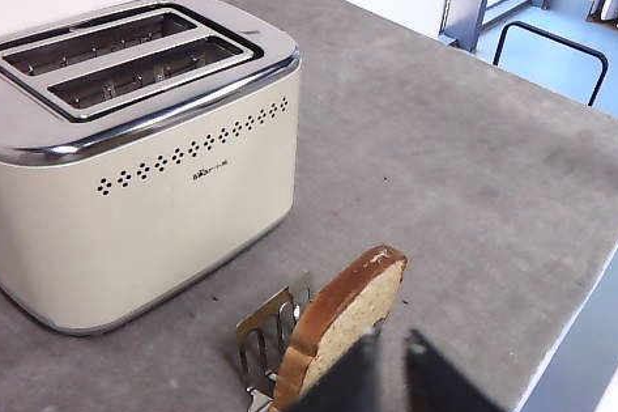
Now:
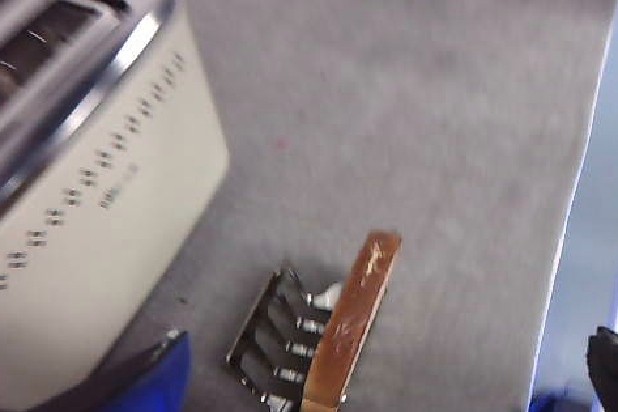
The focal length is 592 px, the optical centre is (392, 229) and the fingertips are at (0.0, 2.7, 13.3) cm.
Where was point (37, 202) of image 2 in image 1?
[153, 143]
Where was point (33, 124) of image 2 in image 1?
[168, 100]
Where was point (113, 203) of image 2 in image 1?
[202, 179]
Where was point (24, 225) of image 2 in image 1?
[139, 155]
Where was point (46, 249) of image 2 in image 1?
[145, 183]
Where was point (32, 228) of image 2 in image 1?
[142, 160]
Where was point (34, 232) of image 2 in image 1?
[142, 164]
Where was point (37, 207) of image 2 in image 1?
[152, 147]
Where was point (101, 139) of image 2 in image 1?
[211, 124]
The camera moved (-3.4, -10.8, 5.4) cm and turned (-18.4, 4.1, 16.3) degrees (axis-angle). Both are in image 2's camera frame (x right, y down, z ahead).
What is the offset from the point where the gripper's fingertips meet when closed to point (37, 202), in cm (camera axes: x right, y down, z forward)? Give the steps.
Match in image 1: (153, 143)
Lens distortion: small
Without the rotation = (153, 143) rotated by (18.4, -4.1, -16.3) degrees = (33, 18)
Parallax in y = 18 - 202 = -184 px
Pixels from centre = 18 - 229 = -211 px
Depth = (focal length * move down - pixels from centre * move ahead) / parallax = (592 * (-10.8) - (-211) * 5.4) / (-184) = (-6393.6 - (-1139.4)) / (-184) = -5254.2 / (-184) = 28.6 cm
Right of the camera = (x - centre x) * depth / focal length = (37 - 392) * 28.6 / 592 = -17.2 cm
Down from the camera = (y - centre y) * depth / focal length = (202 - 229) * 28.6 / 592 = -1.3 cm
Offset = (right, down, depth) - fingertips = (-17.2, -1.3, 28.6) - (0.0, 2.7, 13.3) = (-17.2, -4.0, 15.3) cm
Between the fingers? no
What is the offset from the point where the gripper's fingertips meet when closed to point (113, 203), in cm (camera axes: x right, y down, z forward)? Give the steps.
Match in image 1: (202, 179)
Lens distortion: small
Without the rotation = (202, 179) rotated by (18.4, -4.1, -16.3) degrees = (104, 43)
Parallax in y = 43 - 203 = -160 px
Pixels from centre = 43 - 229 = -186 px
Depth = (focal length * move down - pixels from centre * move ahead) / parallax = (592 * (-10.8) - (-186) * 5.4) / (-160) = (-6393.6 - (-1004.4)) / (-160) = -5389.2 / (-160) = 33.7 cm
Right of the camera = (x - centre x) * depth / focal length = (113 - 392) * 33.7 / 592 = -15.9 cm
Down from the camera = (y - centre y) * depth / focal length = (203 - 229) * 33.7 / 592 = -1.5 cm
Offset = (right, down, depth) - fingertips = (-15.9, -1.5, 33.7) - (0.0, 2.7, 13.3) = (-15.9, -4.2, 20.4) cm
Between the fingers? no
